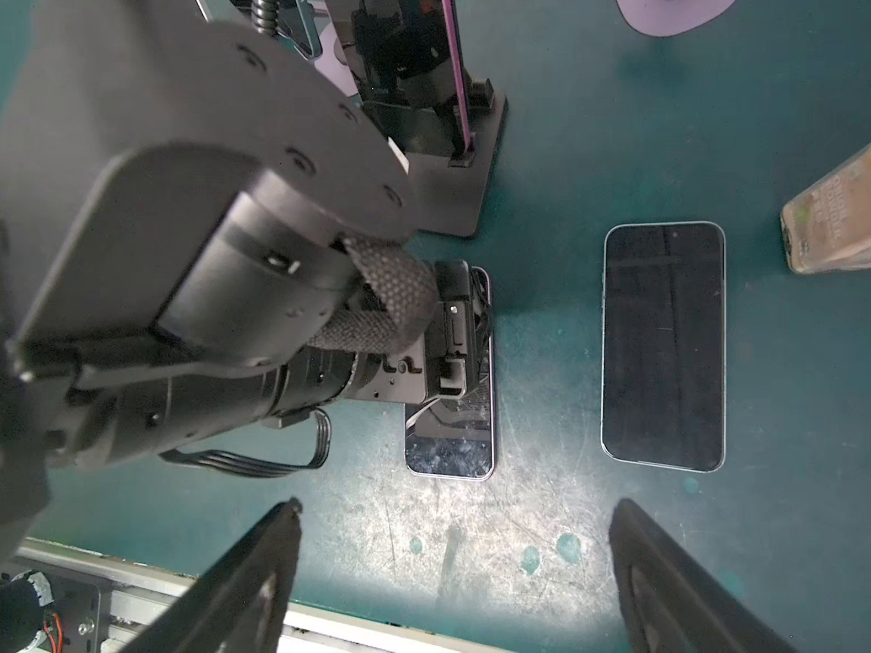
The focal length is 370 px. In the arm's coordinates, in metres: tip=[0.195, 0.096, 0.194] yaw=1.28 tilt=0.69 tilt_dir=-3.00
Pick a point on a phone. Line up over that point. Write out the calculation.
Phone: at (665, 261)
Where the gripper would land: (533, 423)
Error right in the image ≈ 0.089 m
Error up in the image ≈ 0.102 m
Image right, in the arm's axes = (cos(yaw), sin(yaw)) = (cos(1.28), sin(1.28)) = (0.287, 0.958)
Image up, in the arm's axes = (-sin(yaw), cos(yaw)) = (-0.958, 0.287)
Move = error right × image right + error up × image up = 0.089 × (0.287, 0.958) + 0.102 × (-0.958, 0.287) = (-0.072, 0.115) m
Target = tip + move = (0.195, 0.096) + (-0.072, 0.115) = (0.123, 0.211) m
Distance to move = √((-0.072)² + 0.115²) = 0.136 m
Lined up already (within 0.02 m)? 0.136 ≥ 0.02, so no
